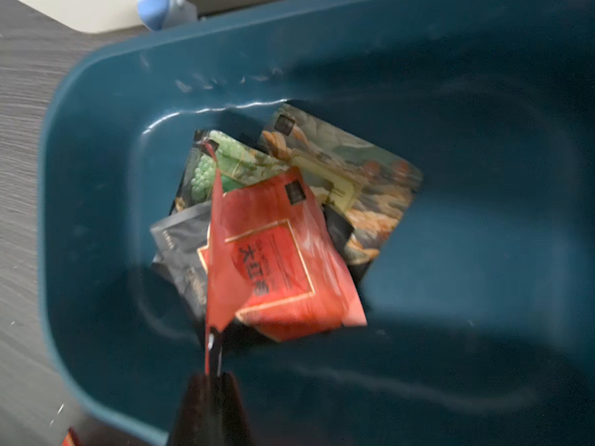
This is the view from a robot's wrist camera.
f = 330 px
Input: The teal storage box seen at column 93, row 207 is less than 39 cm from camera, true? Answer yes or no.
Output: Yes
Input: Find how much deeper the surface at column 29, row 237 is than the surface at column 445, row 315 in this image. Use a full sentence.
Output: Compared with the surface at column 445, row 315, the surface at column 29, row 237 is farther from the lens by 6.1 cm.
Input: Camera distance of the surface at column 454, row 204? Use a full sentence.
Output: The distance between the camera and the surface at column 454, row 204 comes out to 16.8 cm.
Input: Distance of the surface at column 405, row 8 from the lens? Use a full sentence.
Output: The scene depth at the surface at column 405, row 8 is 11.4 cm.
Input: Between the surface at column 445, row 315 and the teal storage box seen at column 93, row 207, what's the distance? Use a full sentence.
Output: The surface at column 445, row 315 and the teal storage box seen at column 93, row 207 sit about 18.9 cm from each other.
